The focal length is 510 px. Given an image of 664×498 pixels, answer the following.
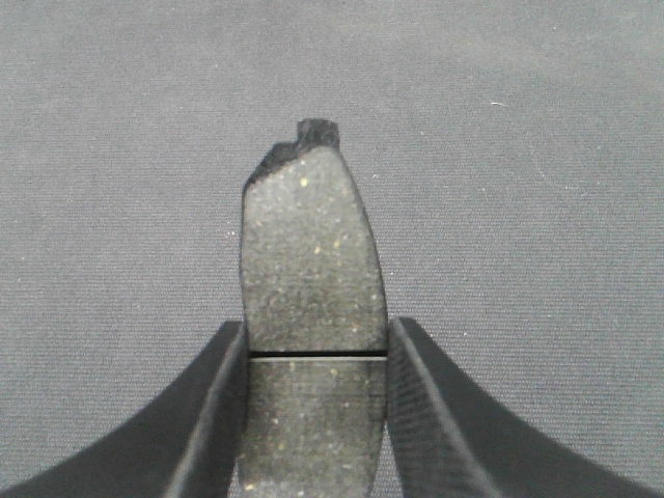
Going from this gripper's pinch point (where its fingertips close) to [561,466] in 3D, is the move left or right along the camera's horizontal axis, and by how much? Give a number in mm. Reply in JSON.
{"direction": "right", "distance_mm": 31}

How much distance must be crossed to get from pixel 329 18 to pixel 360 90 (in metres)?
0.097

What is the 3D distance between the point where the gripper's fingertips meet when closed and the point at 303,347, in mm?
7

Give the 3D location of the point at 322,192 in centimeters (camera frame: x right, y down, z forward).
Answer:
(0.1, -0.8, 11.5)

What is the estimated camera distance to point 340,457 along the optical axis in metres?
0.116

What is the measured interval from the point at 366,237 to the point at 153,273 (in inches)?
10.14

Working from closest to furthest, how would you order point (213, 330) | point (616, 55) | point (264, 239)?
1. point (264, 239)
2. point (213, 330)
3. point (616, 55)

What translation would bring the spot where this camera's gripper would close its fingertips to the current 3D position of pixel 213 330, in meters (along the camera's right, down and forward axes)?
(-0.062, 0.031, 0.187)

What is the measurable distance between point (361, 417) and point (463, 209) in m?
0.271

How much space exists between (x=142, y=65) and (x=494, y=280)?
0.338 meters

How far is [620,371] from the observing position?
306 mm

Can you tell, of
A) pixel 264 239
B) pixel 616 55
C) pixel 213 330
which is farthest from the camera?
pixel 616 55

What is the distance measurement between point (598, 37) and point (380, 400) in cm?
46.3

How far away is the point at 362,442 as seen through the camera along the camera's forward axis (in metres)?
0.116

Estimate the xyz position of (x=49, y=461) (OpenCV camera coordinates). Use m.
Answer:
(-0.128, 0.112, 0.250)

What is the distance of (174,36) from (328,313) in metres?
0.422

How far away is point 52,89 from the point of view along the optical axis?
435mm

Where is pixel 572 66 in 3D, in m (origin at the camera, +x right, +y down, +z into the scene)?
(0.216, -0.137, 0.440)

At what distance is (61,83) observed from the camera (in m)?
0.439

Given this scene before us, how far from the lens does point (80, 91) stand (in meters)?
0.434

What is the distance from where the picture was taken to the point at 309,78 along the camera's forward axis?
43.9 centimetres

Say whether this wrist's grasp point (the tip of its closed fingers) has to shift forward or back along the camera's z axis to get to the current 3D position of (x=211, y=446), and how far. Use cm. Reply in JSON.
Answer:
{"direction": "back", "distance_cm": 4.2}

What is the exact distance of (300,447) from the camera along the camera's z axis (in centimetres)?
11.6

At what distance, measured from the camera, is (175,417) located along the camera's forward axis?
3.07 inches

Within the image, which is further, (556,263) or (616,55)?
(616,55)

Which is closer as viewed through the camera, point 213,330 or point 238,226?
point 213,330
